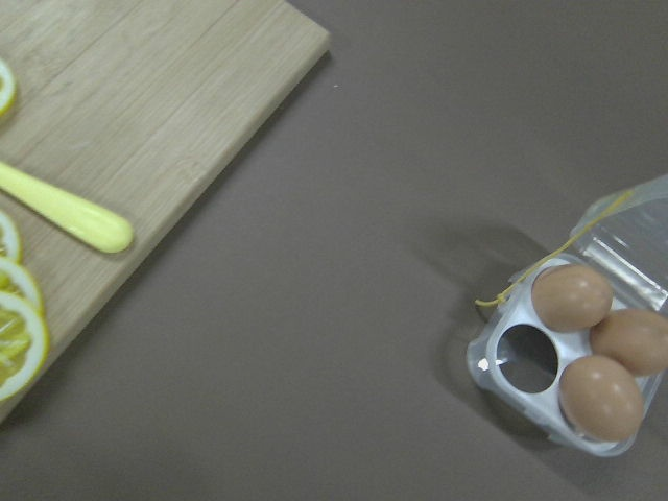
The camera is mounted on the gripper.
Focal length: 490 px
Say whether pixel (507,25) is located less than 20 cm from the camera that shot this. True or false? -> false
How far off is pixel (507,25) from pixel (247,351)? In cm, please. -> 32.9 cm
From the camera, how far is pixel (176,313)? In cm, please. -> 28.9 cm
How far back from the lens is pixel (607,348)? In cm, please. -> 29.0 cm
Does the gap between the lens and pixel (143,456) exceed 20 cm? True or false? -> true
